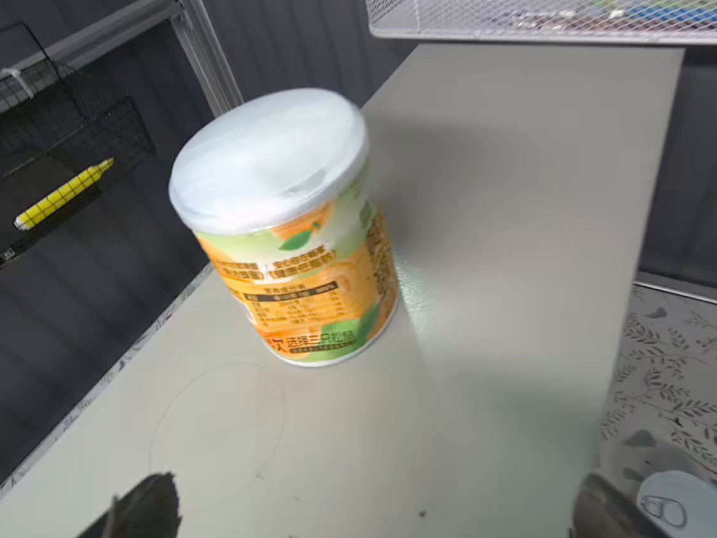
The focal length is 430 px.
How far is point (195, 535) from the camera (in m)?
0.156
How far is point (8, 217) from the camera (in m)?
0.462
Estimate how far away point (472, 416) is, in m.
0.164
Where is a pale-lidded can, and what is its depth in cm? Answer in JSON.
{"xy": [268, 182], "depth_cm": 14.0}
